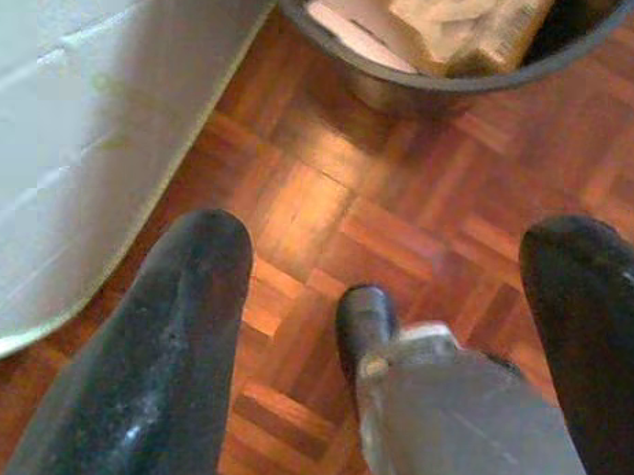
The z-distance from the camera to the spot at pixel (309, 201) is 64 cm.
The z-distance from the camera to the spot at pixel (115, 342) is 6 cm.
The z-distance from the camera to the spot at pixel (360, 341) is 56 cm.
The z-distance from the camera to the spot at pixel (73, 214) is 53 cm.
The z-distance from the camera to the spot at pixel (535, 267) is 10 cm.
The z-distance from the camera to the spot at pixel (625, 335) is 7 cm.
